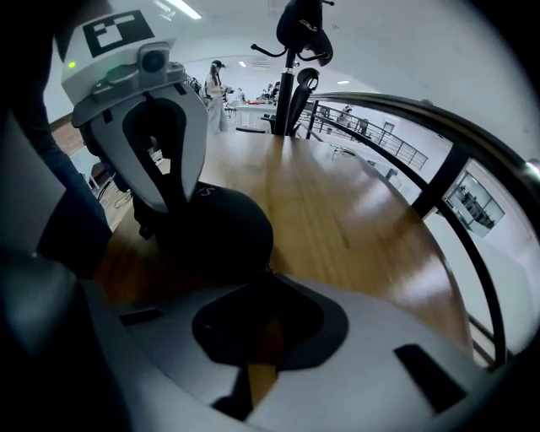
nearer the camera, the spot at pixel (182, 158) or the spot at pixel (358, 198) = The spot at pixel (182, 158).
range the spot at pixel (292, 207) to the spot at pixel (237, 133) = 414 mm.
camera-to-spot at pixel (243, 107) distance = 1377 mm.
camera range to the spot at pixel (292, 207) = 179 mm.
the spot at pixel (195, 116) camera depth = 76 mm.
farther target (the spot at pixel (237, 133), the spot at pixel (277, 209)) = The spot at pixel (237, 133).
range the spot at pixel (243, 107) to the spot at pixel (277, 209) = 1857 mm.
